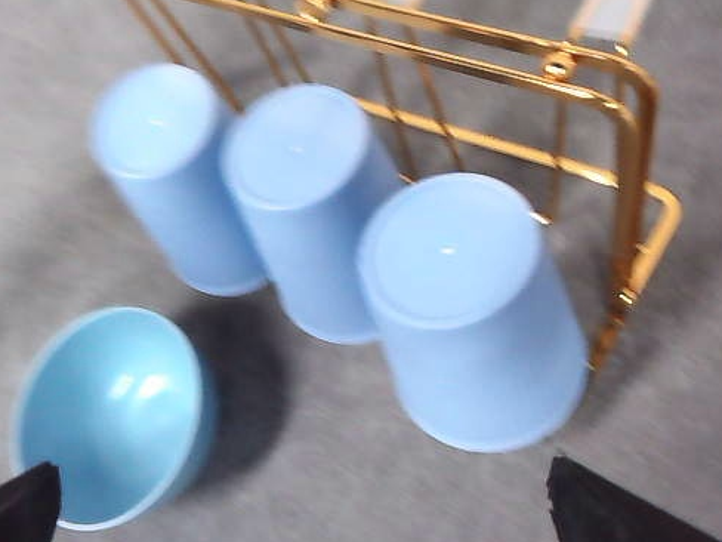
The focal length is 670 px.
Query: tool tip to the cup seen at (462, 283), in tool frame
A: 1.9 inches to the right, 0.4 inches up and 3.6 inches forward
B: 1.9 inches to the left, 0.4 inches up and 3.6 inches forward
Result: A
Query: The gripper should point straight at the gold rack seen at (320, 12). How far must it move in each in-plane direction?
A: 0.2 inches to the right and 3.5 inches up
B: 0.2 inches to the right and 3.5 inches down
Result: A
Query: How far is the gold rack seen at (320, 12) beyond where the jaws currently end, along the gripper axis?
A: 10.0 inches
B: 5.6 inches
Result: B
